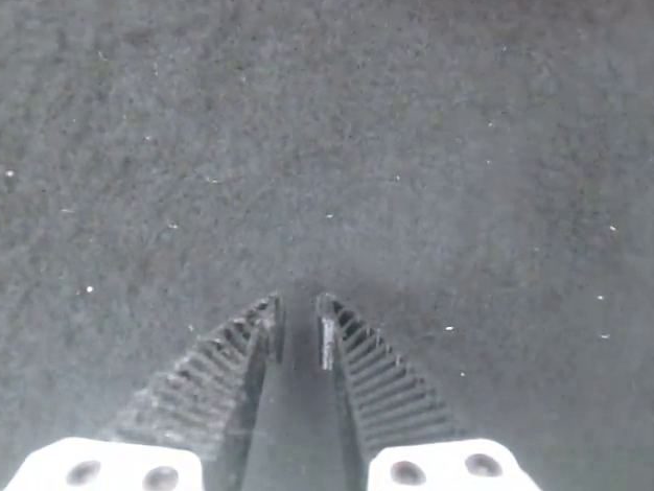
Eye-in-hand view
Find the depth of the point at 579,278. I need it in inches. 5.9 in.
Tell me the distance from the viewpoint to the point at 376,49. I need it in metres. 0.146 m.
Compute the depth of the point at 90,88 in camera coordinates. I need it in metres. 0.138 m.
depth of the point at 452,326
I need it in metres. 0.145 m.
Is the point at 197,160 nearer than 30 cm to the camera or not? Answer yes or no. Yes.
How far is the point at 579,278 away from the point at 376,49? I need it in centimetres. 9.5 cm.
